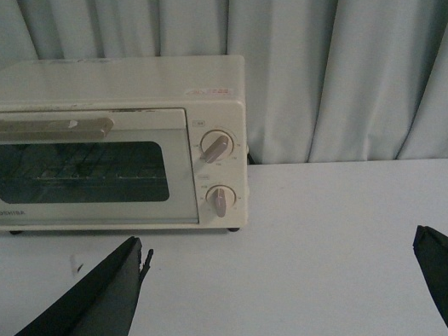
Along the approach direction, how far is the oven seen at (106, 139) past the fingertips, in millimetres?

Still 266 millimetres.

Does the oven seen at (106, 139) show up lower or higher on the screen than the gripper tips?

In the photo, the oven seen at (106, 139) appears higher than the gripper tips.

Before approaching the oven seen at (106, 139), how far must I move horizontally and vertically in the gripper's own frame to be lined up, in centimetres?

It's 15.6 centimetres left and 9.7 centimetres down.

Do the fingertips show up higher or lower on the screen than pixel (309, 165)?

In the 2D image, the fingertips appear lower than pixel (309, 165).

